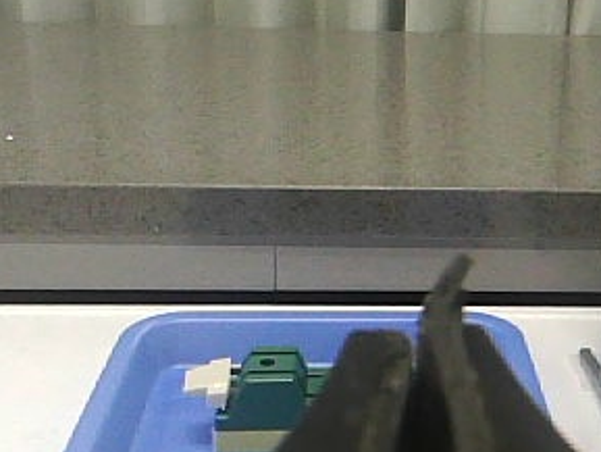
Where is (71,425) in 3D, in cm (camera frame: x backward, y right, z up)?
(-64.0, -13.4, -11.8)

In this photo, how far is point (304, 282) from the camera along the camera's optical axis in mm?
773

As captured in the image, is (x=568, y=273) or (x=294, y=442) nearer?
(x=294, y=442)

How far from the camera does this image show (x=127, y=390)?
626mm

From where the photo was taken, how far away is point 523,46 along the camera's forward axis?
3.757 ft

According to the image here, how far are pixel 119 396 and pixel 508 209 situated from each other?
30.4 cm

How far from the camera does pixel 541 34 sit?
3.790 ft

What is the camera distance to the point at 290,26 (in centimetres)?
119.0

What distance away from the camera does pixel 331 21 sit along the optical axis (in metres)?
1.191

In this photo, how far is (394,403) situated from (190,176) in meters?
0.688

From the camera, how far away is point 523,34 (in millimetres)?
1157

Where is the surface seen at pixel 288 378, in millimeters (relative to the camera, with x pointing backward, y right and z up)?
(-587, -6, -85)

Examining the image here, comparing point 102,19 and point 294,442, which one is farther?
point 102,19

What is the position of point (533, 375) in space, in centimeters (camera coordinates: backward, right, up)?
(-62.5, 14.3, -9.2)

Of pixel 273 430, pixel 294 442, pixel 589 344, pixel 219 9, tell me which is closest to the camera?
pixel 294 442

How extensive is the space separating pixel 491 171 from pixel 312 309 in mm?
174

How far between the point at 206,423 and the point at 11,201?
0.247 metres

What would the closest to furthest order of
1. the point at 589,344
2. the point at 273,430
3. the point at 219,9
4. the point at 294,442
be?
the point at 294,442, the point at 273,430, the point at 589,344, the point at 219,9

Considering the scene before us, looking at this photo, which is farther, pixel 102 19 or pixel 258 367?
pixel 102 19

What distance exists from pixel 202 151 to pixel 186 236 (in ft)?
0.288

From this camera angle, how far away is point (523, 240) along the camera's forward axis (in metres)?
0.748

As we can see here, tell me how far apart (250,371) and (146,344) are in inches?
3.99

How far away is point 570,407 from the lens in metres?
0.638
